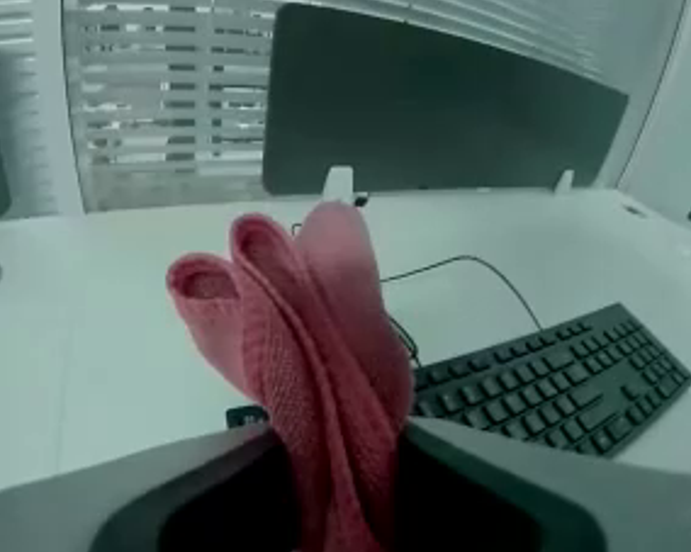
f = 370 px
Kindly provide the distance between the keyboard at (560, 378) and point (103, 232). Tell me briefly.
Best guess: 0.484 m.
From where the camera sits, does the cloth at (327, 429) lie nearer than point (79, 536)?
No.
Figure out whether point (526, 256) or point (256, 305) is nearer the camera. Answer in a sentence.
The nearer one is point (256, 305).
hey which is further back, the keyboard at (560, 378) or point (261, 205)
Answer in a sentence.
Point (261, 205) is more distant.
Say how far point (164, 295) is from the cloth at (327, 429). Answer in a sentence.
My estimate is 0.283 m.
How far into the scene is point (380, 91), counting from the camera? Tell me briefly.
Maybe 0.430 m.
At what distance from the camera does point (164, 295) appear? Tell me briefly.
Somewhere near 0.317 m.
